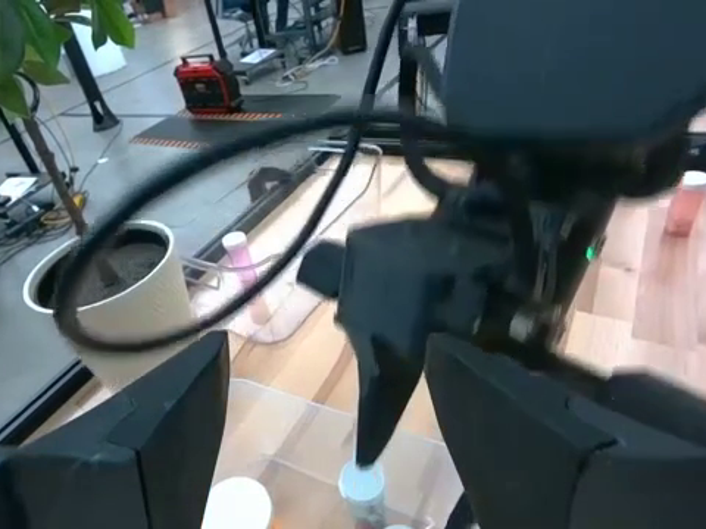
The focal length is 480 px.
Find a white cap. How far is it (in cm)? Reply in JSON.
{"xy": [239, 504], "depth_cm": 27.8}
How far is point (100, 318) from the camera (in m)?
0.365
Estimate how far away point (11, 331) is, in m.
2.142
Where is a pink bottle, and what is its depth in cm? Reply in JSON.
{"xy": [696, 181], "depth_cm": 44.7}
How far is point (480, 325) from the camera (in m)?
0.154
